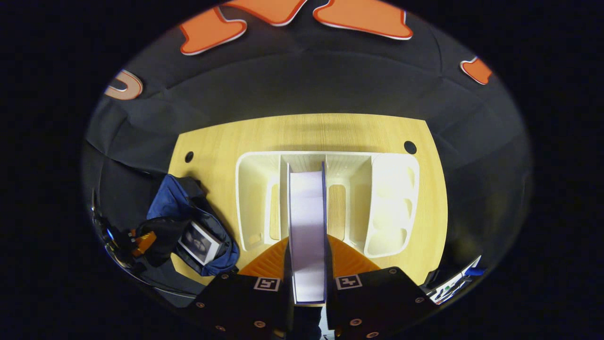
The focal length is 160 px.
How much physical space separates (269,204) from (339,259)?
1.155 feet

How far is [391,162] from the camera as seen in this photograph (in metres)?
0.24

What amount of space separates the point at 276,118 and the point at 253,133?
0.10 meters

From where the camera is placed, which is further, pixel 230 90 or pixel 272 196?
pixel 272 196

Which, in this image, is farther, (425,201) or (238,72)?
(425,201)

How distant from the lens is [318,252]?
0.13 m

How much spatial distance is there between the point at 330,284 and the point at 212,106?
1.717 feet

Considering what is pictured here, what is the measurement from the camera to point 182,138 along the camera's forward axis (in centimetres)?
55.2

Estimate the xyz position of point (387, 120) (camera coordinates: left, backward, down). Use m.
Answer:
(-0.300, -0.450, -0.221)

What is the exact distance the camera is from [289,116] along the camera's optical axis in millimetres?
491

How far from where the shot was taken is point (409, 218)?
0.758 feet

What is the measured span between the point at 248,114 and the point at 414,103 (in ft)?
1.84

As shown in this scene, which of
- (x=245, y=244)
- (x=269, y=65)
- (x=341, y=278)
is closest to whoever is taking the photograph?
(x=341, y=278)

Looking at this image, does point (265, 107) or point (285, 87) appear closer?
point (285, 87)

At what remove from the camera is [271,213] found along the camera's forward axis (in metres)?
0.42

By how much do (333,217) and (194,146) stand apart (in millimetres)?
639

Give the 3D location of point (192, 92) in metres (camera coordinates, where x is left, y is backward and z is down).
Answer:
(0.296, -0.261, -0.249)

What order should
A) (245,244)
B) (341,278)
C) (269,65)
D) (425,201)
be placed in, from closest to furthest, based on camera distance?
(341,278), (269,65), (245,244), (425,201)

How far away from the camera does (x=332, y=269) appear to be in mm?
84

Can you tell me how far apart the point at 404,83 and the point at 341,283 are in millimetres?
452

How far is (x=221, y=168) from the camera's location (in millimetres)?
481

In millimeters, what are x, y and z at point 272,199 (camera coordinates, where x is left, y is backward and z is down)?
(90, -429, 84)

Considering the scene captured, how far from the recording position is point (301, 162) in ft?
0.95
